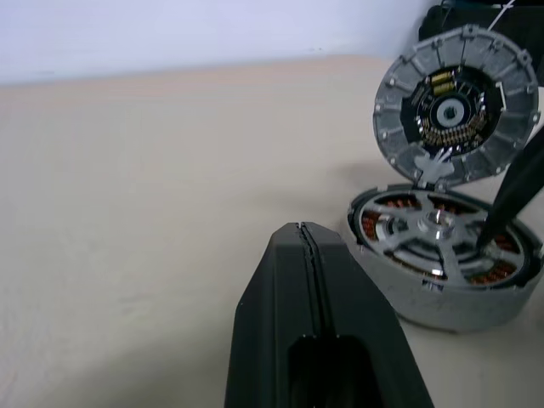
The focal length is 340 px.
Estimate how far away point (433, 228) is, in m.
0.162
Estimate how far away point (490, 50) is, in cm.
15.8
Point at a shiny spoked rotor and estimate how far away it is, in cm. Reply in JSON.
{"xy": [423, 229], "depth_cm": 16.2}
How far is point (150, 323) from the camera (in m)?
0.144
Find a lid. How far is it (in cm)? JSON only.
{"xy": [456, 108], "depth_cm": 17.4}
